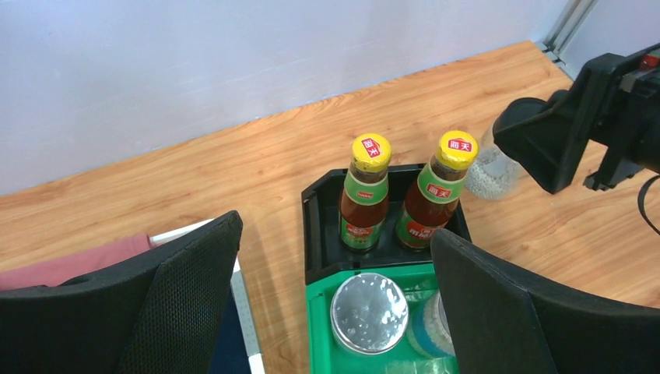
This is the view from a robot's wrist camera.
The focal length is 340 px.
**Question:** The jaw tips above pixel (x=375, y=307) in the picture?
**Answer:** yes

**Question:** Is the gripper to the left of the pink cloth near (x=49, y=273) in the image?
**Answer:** no

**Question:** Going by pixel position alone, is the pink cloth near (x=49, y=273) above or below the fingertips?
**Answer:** below

